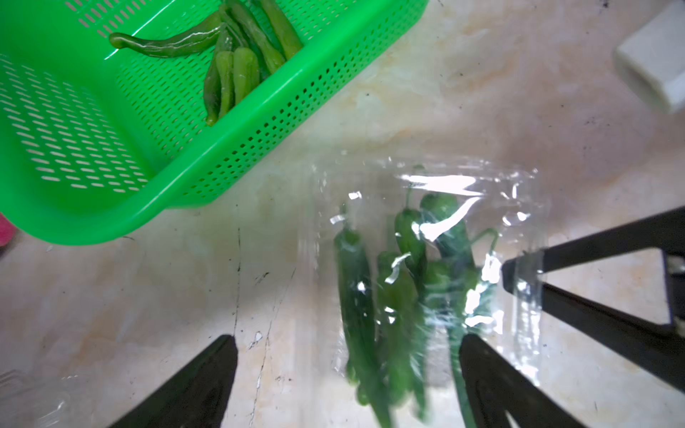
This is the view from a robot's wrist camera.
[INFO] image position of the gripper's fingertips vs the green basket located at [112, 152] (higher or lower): lower
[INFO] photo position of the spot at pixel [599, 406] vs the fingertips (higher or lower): lower
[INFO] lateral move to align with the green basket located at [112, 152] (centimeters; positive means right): -20
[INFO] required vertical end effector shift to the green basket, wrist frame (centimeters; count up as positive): 4
